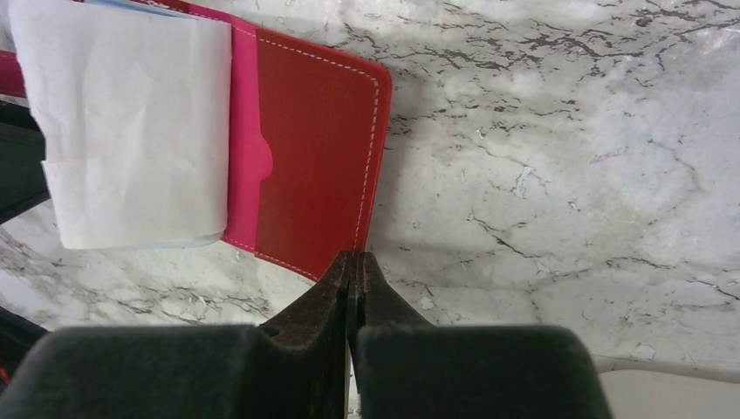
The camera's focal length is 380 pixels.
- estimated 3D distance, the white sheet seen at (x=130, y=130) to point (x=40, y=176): 6.2cm
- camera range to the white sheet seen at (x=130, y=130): 13.7cm
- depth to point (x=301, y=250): 17.1cm
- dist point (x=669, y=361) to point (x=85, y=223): 22.6cm
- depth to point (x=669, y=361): 13.7cm
